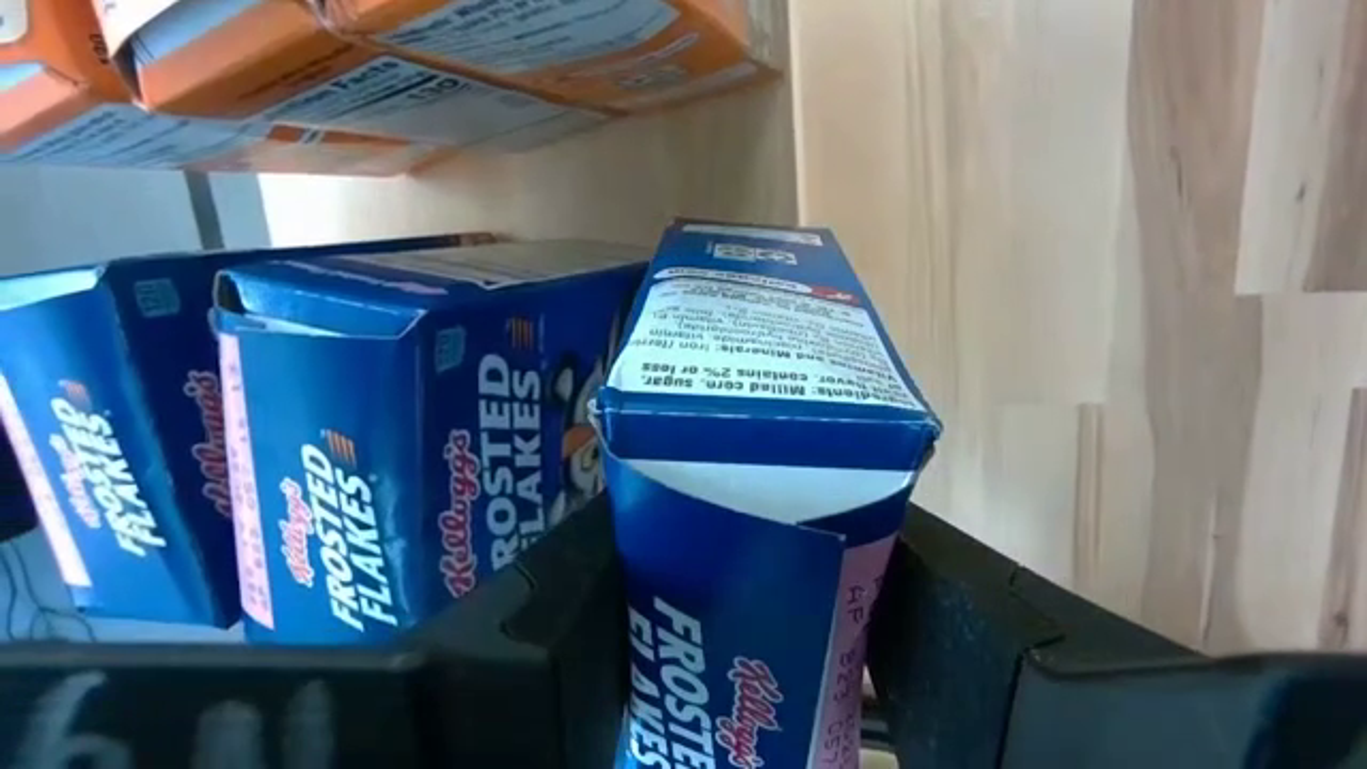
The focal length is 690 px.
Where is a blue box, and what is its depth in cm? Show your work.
Location: (772, 426)
Edges: (611, 494), (908, 494)
Span in pixels = 908 − 611 = 297 px
Physical span ≈ 3.2 cm
Depth = focal length × physical span / span in pixels = 690 × 3.2 / 297 = 7.4 cm
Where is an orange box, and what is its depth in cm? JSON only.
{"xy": [620, 54], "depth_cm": 12.6}
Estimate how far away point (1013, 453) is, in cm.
33.4
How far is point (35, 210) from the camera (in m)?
1.762
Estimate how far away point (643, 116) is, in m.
0.200
